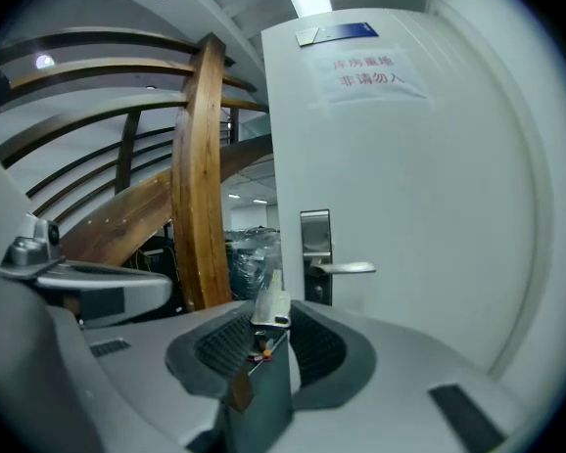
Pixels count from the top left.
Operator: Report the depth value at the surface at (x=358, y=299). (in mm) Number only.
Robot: 318
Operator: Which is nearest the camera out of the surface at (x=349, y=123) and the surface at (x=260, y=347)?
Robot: surface at (x=349, y=123)
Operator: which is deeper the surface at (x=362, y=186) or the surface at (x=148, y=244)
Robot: surface at (x=148, y=244)
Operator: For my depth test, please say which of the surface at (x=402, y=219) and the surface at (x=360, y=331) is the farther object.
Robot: surface at (x=402, y=219)
